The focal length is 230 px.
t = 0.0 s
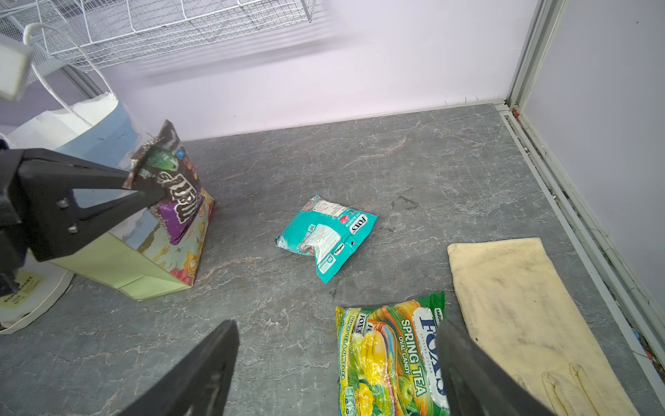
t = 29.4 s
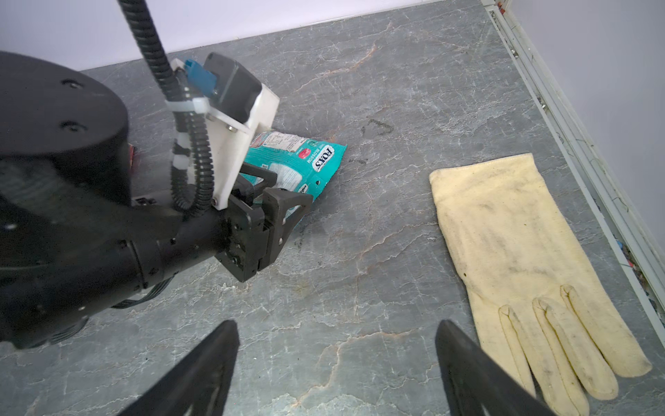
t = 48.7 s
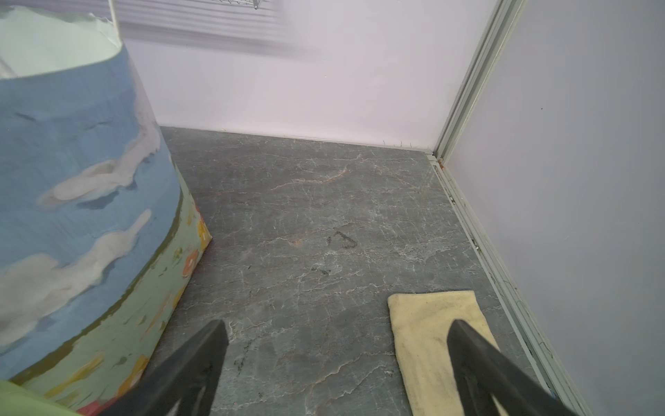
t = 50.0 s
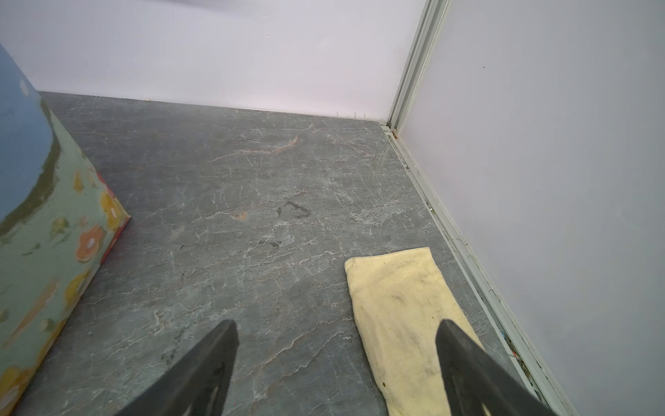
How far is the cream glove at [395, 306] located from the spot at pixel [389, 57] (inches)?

20.5 inches.

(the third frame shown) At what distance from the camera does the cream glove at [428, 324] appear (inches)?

11.9 inches.

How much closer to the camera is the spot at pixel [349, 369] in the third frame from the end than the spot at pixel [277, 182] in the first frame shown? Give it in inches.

12.6 inches.

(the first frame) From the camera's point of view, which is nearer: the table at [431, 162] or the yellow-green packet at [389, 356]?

The yellow-green packet.

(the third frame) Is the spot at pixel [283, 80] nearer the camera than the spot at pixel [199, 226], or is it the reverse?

The spot at pixel [199, 226].

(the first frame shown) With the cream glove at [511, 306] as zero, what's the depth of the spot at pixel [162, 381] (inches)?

-9.3 inches.

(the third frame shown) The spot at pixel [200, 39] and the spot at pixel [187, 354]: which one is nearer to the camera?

The spot at pixel [187, 354].

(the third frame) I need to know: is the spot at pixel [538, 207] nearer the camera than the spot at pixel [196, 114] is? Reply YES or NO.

YES.

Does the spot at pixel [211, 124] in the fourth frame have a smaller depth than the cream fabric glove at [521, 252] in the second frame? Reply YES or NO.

NO.

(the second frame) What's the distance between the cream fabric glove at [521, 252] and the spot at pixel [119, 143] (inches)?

13.3 inches.

